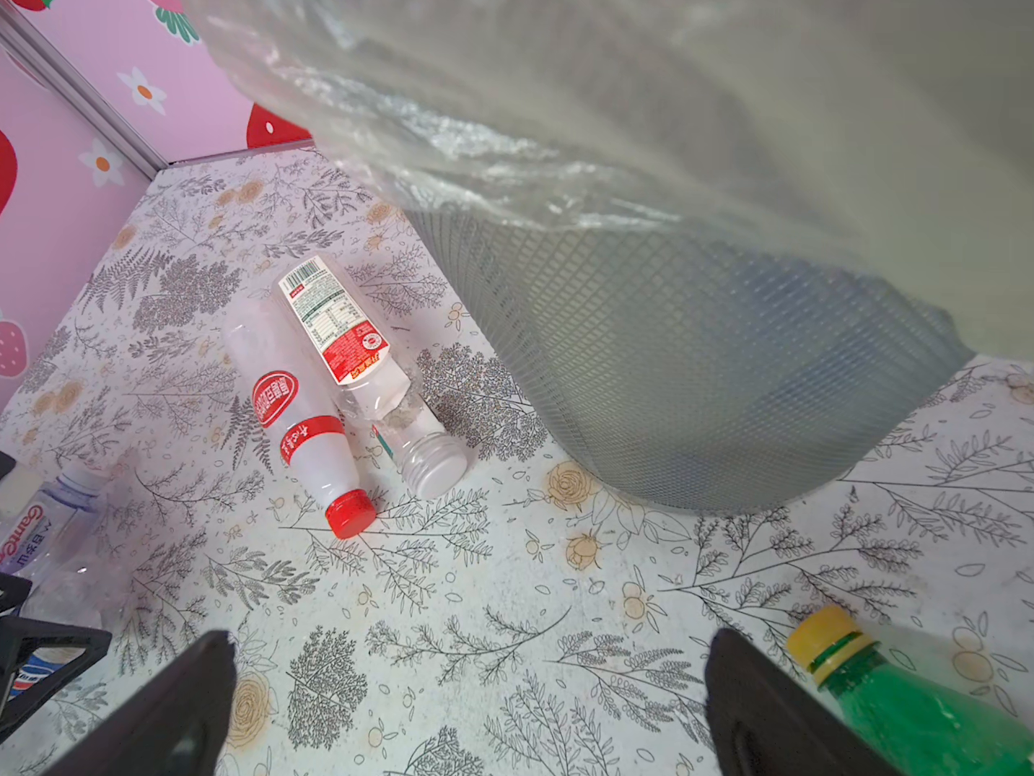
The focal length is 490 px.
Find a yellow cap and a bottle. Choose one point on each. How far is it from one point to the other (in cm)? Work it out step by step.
Yellow cap: pixel (826, 624), depth ≈ 21.2 cm
Bottle: pixel (292, 402), depth ≈ 35.1 cm
Gap in the image plane ≈ 29.7 cm
Depth gap = 35.1 − 21.2 = 13.9 cm
Total distance = √(gap in the image plane² + depth gap²) = √(29.7² + 13.9²) = 32.8 cm
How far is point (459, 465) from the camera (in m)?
0.32
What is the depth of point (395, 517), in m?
0.34
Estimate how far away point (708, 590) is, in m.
0.26
